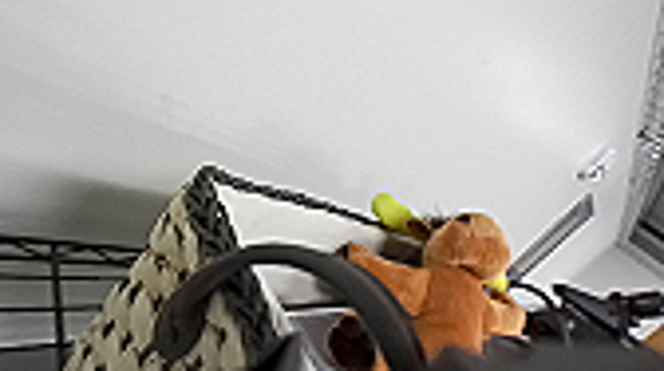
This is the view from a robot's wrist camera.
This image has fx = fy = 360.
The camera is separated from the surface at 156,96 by thirty-three centimetres.
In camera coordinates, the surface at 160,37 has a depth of thirty centimetres.
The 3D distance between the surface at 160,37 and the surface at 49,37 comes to eight centimetres.
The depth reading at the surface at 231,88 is thirty-seven centimetres.
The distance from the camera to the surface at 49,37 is twenty-six centimetres.
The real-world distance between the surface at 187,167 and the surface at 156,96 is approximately nine centimetres.
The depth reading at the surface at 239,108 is thirty-eight centimetres.
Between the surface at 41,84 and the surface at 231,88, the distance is sixteen centimetres.
